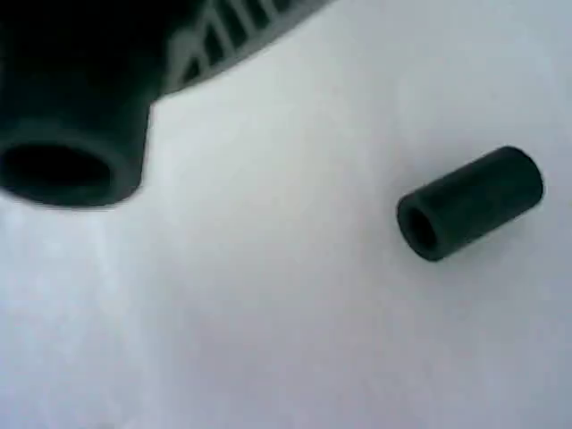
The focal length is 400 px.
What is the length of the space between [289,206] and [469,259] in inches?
3.84

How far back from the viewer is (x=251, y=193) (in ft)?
0.72

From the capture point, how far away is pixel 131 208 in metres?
0.23

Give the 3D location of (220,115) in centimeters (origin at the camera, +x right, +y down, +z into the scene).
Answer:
(-3.2, -4.9, 21.7)

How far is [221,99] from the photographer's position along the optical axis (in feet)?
0.71

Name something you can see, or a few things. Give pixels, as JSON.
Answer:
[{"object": "black sleeve", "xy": [67, 144]}]

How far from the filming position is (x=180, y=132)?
8.74 inches

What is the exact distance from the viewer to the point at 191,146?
0.22 meters

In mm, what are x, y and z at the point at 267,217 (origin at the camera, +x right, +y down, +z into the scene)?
(-7, 5, 221)

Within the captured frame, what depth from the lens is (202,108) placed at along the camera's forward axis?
0.22 m

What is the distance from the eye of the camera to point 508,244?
0.678ft

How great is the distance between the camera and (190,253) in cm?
23.2
